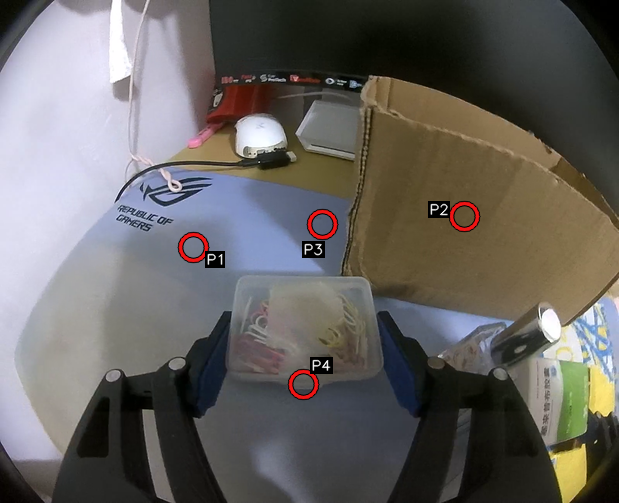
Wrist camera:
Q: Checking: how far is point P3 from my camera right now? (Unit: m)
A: 0.186 m
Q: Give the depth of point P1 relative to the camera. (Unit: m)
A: 0.164 m
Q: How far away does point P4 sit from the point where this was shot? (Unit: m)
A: 0.092 m
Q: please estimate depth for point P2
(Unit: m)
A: 0.080 m
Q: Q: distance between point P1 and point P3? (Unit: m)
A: 0.101 m
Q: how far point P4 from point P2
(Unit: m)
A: 0.097 m
